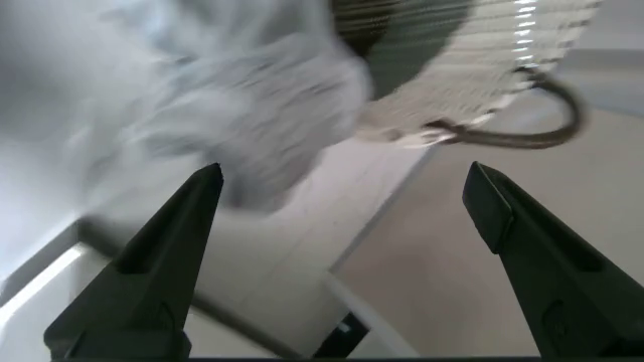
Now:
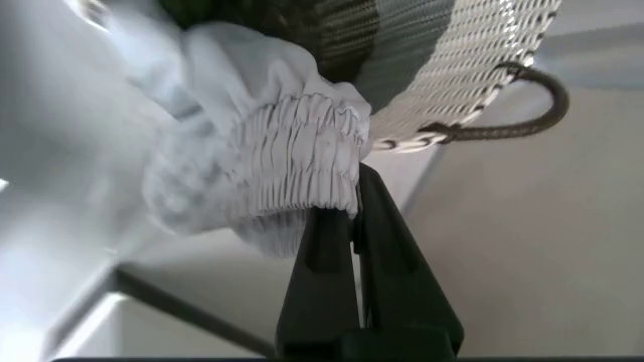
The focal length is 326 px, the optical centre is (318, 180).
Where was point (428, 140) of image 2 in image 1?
[434, 136]
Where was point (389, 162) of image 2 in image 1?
[381, 152]
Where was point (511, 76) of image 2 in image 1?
[531, 83]
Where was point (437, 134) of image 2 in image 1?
[445, 131]
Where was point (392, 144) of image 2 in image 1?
[395, 136]
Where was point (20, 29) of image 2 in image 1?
out of view
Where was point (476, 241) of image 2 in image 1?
[454, 243]
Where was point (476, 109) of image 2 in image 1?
[489, 111]
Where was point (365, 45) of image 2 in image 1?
[379, 26]
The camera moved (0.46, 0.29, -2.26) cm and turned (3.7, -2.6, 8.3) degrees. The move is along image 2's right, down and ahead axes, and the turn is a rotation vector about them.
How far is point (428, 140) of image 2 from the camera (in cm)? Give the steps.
In image 1: (434, 136)
Lens distortion: small
Corrected for the turn = (434, 136) rotated by (-3.7, 2.6, -8.3) degrees = (444, 139)
Parallax in x = 444 - 428 = 16 px
Pixels from centre = 444 - 318 = 126 px
Depth = (focal length * move right - pixels from centre * move ahead) / parallax = (326 * 0.46 - 126 * (-2.26)) / 16 = (149.96 - (-284.76)) / 16 = 434.72 / 16 = 27.2 cm
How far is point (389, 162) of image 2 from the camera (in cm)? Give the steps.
In image 1: (381, 152)
Lens distortion: small
Corrected for the turn = (381, 152) rotated by (-3.7, 2.6, -8.3) degrees = (393, 163)
Parallax in x = 393 - 389 = 4 px, too small to triangulate
Depth ≈ 89.1 cm
